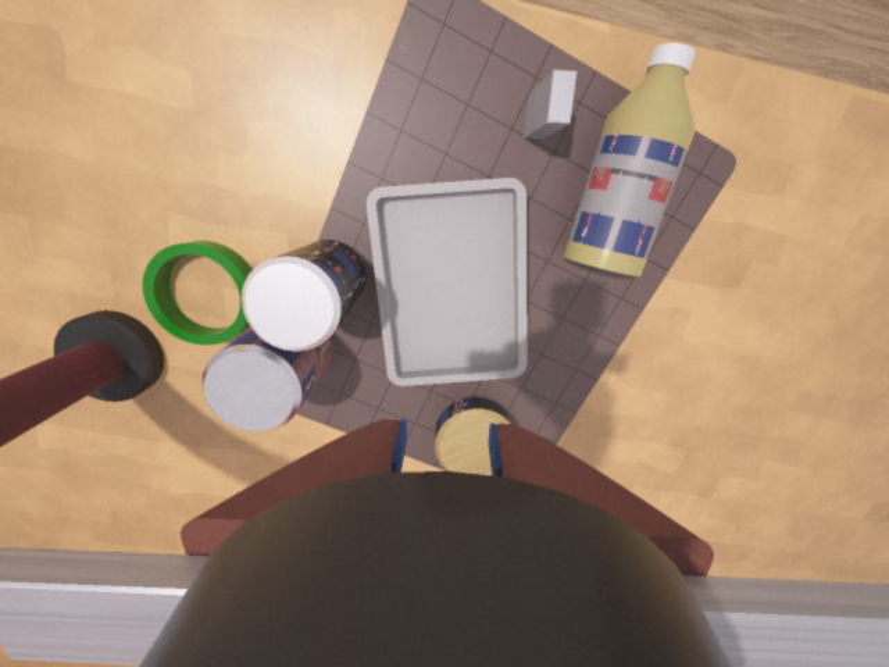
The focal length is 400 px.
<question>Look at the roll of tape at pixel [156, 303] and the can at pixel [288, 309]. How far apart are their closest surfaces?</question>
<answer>approximately 39 mm</answer>
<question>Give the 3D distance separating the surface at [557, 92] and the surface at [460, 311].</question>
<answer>approximately 196 mm</answer>
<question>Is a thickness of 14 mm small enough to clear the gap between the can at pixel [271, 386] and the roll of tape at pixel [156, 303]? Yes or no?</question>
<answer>no</answer>
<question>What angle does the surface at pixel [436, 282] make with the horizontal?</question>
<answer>approximately 0 deg</answer>
